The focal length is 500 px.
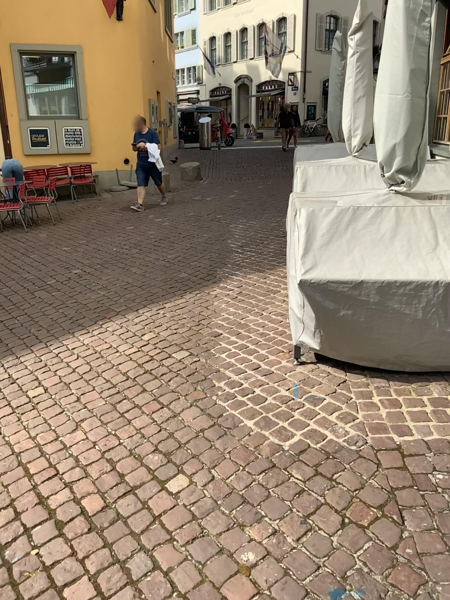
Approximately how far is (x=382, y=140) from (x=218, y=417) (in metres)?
1.81

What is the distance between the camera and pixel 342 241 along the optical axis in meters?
2.66

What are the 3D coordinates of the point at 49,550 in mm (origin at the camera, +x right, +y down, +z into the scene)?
(-642, 946, 1833)

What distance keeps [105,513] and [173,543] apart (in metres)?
0.34

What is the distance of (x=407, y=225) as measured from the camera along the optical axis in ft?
8.92

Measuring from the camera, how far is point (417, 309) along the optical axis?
256 cm

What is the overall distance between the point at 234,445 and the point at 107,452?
0.59 metres

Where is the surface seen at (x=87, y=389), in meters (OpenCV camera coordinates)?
(-0.80, 0.56, 2.91)

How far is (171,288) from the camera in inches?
177

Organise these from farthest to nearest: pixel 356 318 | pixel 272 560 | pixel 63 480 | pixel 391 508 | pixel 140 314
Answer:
pixel 140 314 > pixel 356 318 > pixel 63 480 > pixel 391 508 > pixel 272 560

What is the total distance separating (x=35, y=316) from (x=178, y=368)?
1715 mm

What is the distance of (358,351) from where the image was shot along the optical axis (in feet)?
9.18

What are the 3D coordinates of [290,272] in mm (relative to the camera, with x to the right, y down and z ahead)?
(349, -113, 2615)

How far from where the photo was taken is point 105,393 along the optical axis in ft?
9.32

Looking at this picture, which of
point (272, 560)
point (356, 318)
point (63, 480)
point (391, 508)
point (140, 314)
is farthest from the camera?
point (140, 314)

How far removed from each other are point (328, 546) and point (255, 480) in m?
0.42

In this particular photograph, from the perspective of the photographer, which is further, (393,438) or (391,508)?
(393,438)

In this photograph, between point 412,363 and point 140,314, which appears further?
point 140,314

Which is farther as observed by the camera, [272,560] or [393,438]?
[393,438]

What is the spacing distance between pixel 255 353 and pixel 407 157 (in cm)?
148

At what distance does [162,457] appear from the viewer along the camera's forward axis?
227cm

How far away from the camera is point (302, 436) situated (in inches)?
90.7

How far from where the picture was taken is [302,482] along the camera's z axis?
202cm
